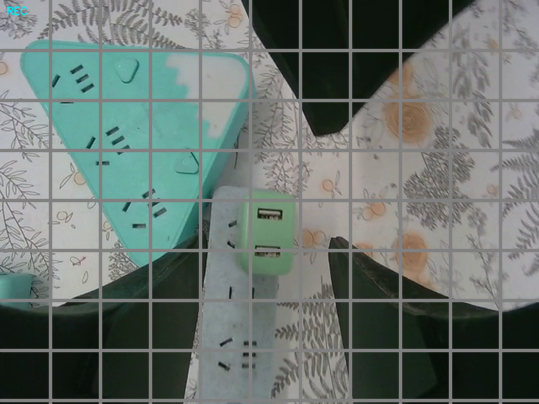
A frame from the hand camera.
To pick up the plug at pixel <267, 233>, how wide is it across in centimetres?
2.6
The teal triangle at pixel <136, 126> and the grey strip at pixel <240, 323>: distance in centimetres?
13.0
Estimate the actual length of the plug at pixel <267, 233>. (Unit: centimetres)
4.0
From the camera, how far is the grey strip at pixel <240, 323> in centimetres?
19.6
